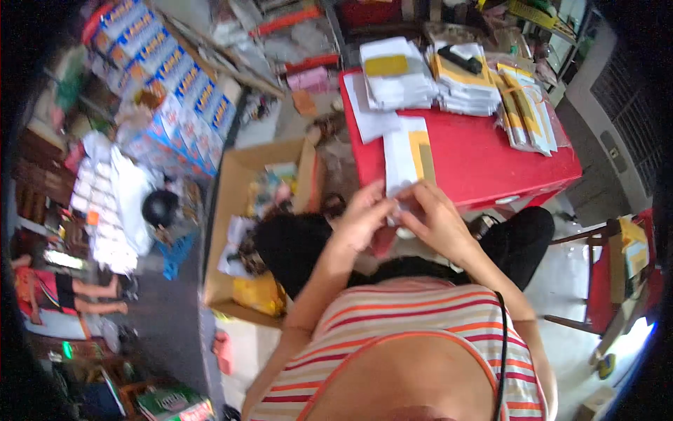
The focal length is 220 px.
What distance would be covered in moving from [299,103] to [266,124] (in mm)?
237

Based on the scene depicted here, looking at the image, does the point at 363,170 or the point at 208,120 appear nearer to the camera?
the point at 363,170

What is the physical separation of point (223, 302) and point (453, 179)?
1.061m

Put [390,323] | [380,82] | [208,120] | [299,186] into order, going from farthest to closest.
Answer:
[208,120] > [299,186] > [380,82] > [390,323]

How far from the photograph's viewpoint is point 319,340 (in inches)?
8.67

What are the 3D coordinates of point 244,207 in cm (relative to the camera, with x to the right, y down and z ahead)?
(-49.3, -4.9, 105.3)

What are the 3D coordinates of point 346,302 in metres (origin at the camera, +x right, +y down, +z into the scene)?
(0.009, 0.108, 0.258)

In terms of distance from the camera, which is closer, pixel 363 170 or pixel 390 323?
pixel 390 323

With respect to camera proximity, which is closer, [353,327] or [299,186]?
[353,327]

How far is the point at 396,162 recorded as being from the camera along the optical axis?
0.376 metres

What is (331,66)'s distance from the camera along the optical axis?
1.124 metres

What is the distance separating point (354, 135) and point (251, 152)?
2.979 feet

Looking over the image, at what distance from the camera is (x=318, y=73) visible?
3.682 ft

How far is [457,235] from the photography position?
25.7 centimetres

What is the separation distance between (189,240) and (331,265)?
3.183 feet

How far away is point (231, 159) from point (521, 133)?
1345 millimetres

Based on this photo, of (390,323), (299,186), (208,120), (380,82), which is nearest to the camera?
(390,323)

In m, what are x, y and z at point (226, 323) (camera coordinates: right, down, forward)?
(-0.610, 0.579, 0.955)

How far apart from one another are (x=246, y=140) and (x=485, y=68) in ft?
4.078

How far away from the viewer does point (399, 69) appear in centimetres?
37.0

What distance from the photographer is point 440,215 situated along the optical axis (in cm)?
26.2

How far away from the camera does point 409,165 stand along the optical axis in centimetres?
37.2

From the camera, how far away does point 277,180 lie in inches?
39.57
